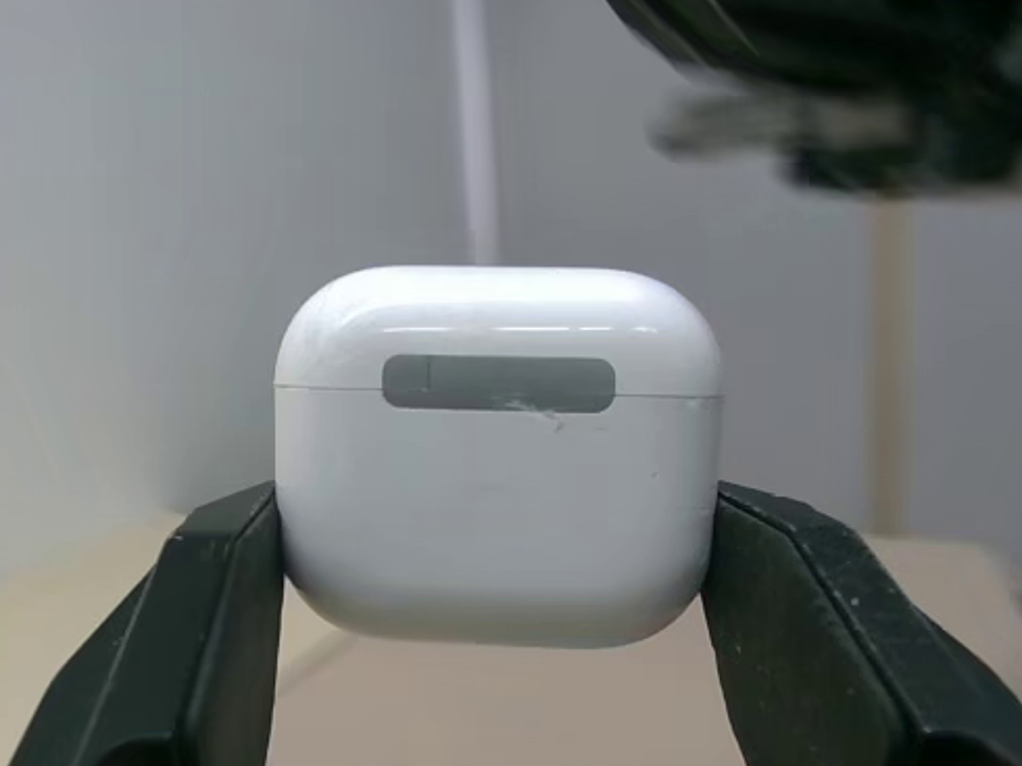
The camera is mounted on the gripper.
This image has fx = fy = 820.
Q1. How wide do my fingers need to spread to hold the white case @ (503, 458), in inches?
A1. roughly 1.9 inches

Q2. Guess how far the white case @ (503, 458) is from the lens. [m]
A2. roughly 0.087 metres

